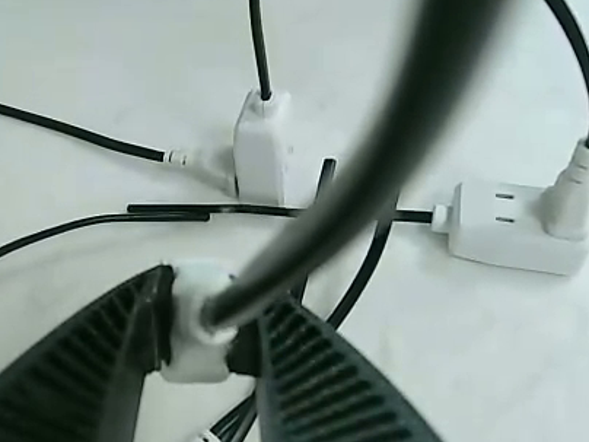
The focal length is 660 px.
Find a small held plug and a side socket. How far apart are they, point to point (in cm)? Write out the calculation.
Small held plug: pixel (194, 324), depth: about 12.2 cm
Side socket: pixel (500, 226), depth: about 25.4 cm
Offset in the image plane: about 11.4 cm
Depth offset = 25.4 - 12.2 = 13.2 cm
Straight-line distance = sqrt(offset in the image plane^2 + depth offset^2) = sqrt(11.4^2 + 13.2^2) = 17.4 cm
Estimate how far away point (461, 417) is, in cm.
22.7
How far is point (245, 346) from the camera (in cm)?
11.9
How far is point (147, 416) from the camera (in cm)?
24.0
